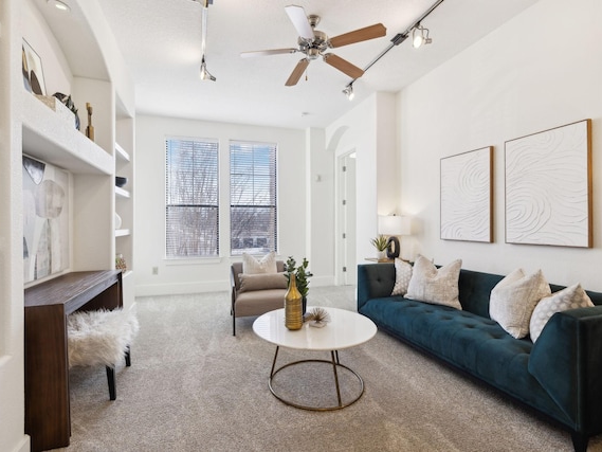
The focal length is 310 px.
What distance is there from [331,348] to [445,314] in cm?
131

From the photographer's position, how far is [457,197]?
3.38 metres

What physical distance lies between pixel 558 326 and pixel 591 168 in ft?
4.45

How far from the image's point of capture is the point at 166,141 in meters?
5.21

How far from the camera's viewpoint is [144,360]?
2644 millimetres

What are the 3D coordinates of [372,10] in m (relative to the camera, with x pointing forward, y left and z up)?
(2.65, -0.62, 1.85)

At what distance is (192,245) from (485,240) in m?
4.40

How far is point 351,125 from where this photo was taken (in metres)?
5.14

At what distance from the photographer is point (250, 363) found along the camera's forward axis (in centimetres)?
259

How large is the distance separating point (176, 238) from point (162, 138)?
1.74 meters

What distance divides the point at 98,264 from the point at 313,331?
225 centimetres

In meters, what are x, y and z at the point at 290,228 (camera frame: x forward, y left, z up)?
(5.94, 0.21, -0.04)

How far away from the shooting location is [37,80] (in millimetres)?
2155

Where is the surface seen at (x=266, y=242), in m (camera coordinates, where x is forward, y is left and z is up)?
(5.81, 0.67, -0.32)

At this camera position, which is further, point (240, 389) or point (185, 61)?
point (185, 61)

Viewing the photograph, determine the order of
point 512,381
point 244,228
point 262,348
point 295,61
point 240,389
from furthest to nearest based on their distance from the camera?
point 244,228
point 295,61
point 262,348
point 240,389
point 512,381

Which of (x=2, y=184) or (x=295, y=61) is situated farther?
(x=295, y=61)

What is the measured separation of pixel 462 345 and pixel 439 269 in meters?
1.09

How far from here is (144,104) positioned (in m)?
4.62

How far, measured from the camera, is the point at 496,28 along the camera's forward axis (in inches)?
115

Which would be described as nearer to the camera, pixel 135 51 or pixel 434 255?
pixel 135 51

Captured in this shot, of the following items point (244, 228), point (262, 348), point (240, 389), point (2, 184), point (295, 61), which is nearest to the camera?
point (2, 184)

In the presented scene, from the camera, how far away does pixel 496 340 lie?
6.85 ft
